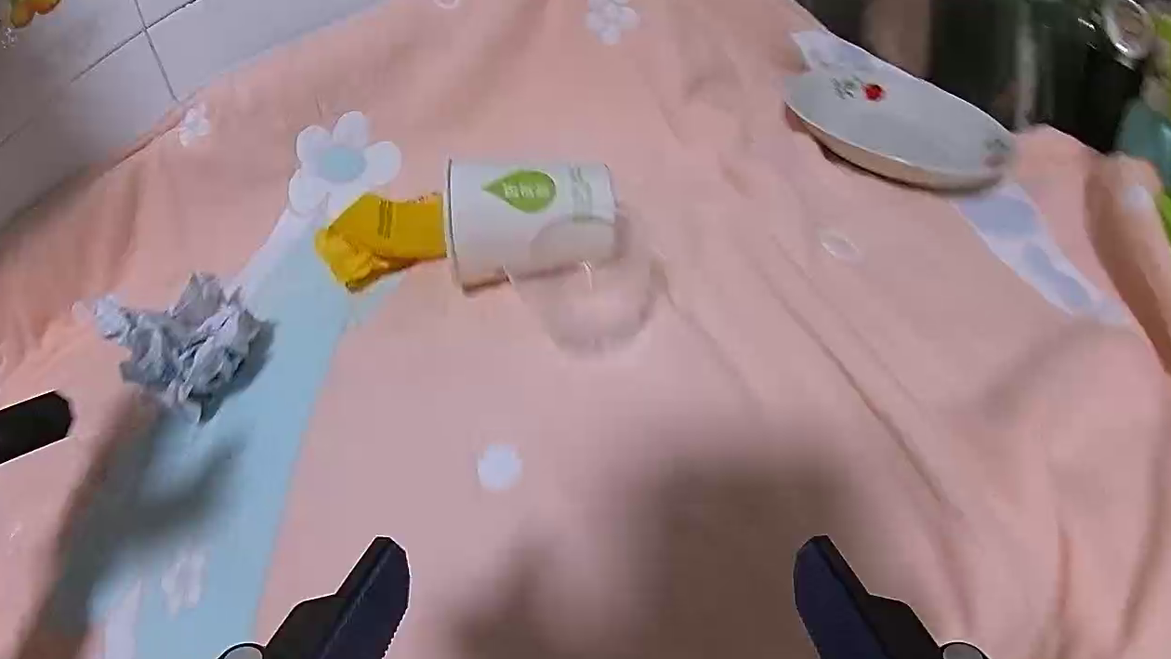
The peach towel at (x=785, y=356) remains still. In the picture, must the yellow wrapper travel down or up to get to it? down
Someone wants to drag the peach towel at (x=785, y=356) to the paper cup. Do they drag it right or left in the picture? left
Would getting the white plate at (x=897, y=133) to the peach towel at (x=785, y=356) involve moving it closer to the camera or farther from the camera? closer
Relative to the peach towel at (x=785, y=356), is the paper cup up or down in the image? up
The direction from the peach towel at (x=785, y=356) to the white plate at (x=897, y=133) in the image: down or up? up
